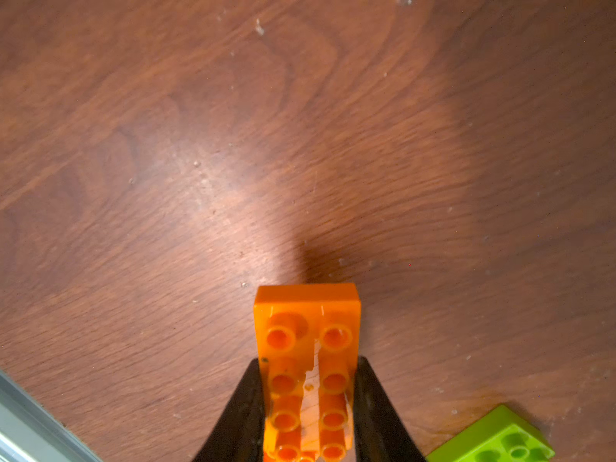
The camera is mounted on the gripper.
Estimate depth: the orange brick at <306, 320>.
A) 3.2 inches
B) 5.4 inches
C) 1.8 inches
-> A) 3.2 inches
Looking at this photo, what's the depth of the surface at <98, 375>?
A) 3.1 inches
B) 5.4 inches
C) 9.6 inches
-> B) 5.4 inches
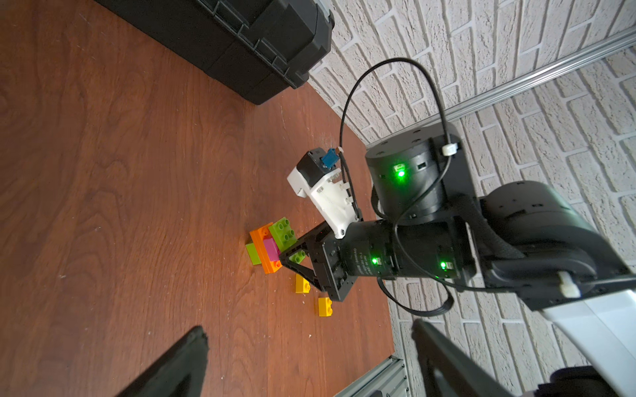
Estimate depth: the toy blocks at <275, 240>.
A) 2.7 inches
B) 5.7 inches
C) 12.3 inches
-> C) 12.3 inches
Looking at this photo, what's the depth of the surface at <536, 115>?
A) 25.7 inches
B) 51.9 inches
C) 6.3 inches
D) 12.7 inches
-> A) 25.7 inches
